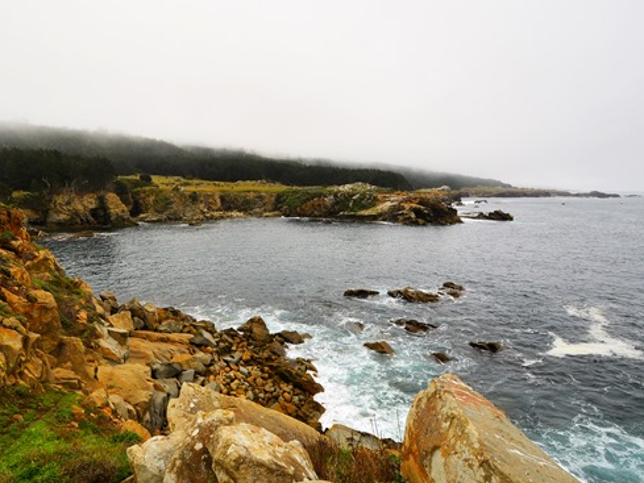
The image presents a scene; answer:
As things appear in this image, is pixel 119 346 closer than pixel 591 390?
Yes

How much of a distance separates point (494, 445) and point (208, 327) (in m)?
26.6

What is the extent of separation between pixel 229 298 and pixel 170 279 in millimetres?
10449

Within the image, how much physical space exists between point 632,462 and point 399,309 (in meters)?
20.2

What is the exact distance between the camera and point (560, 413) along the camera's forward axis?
22.7 metres

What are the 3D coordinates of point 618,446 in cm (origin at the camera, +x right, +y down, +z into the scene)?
(1379, 969, 2042)

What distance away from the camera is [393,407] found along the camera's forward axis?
72.5 feet

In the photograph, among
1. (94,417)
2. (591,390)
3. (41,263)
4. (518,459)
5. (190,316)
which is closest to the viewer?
(518,459)

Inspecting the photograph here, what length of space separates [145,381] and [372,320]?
22.2 meters

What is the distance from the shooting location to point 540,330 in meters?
34.3

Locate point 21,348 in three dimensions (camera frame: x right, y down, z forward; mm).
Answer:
(-10624, 3779, 11837)

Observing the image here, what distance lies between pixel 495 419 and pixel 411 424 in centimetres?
145

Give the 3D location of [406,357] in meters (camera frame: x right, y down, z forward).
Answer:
(5.70, 8.23, 28.12)

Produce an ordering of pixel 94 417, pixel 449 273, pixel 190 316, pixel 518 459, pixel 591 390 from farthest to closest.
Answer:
1. pixel 449 273
2. pixel 190 316
3. pixel 591 390
4. pixel 94 417
5. pixel 518 459

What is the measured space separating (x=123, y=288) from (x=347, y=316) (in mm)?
25175

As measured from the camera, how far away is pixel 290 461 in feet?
20.3

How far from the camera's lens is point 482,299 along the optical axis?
139 ft

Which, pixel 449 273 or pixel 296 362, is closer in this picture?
pixel 296 362

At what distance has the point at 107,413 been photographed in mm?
12128

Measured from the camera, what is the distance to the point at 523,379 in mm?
25934

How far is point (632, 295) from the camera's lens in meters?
46.0

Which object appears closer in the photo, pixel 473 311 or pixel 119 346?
pixel 119 346

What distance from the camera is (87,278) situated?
42298 mm
